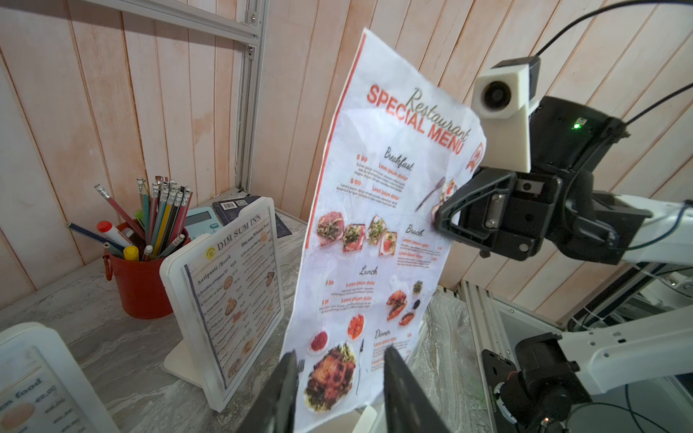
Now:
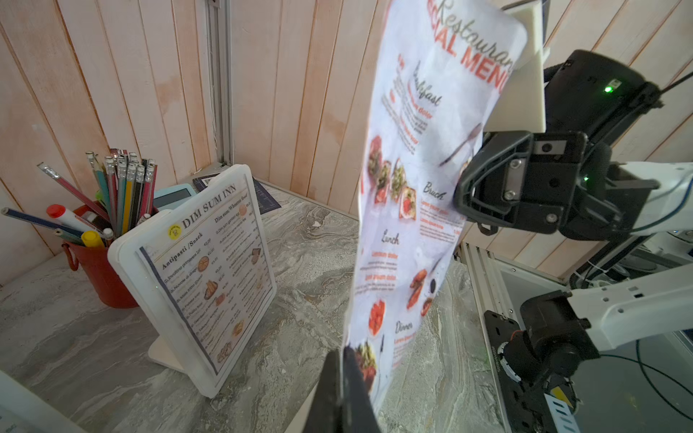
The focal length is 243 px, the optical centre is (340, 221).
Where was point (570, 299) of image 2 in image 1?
[560, 341]
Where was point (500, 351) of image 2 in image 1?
[497, 391]
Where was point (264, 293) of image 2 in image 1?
[273, 315]
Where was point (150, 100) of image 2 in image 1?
[186, 132]
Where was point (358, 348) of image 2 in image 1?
moved
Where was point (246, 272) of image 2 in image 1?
[260, 294]
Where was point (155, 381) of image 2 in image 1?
[168, 391]
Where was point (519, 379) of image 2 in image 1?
[514, 421]
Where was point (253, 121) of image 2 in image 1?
[272, 154]
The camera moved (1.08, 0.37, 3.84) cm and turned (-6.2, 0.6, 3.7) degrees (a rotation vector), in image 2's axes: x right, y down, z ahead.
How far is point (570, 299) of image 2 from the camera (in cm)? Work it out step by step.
Match in image 1: (560, 341)
Lens distortion: small, but non-square pixels can throw off triangulation
Depth ≈ 35.7 cm
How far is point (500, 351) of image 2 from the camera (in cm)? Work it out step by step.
Match in image 1: (497, 391)
Lens distortion: small, but non-square pixels can throw off triangulation
Depth ≈ 43.1 cm
